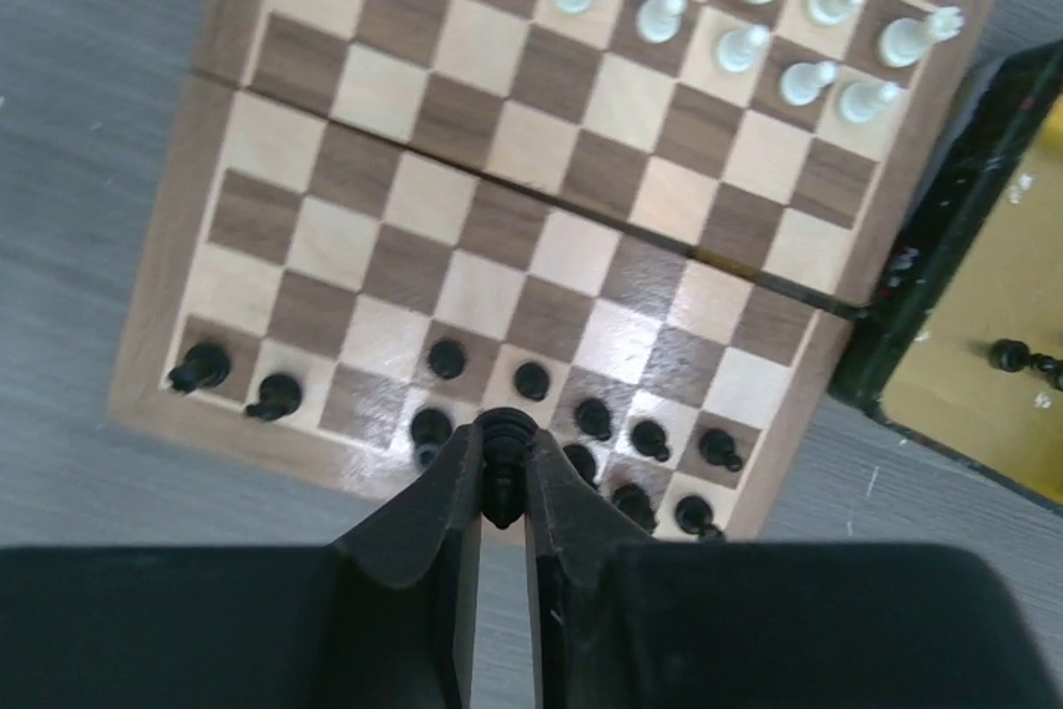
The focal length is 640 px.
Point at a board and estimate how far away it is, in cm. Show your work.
Position in the image: (340, 251)
Edges: (146, 247), (798, 442)
Size in pixels = √((798 - 146)² + (442 - 247)²) = 681 px
Actual size ≈ 28.4 cm
Distance from the camera = focal length × actual size / size in pixels = 640 × 28.4 / 681 = 26.7 cm
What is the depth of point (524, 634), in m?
0.323
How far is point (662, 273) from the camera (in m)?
0.264
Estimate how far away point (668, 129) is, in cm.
25.2
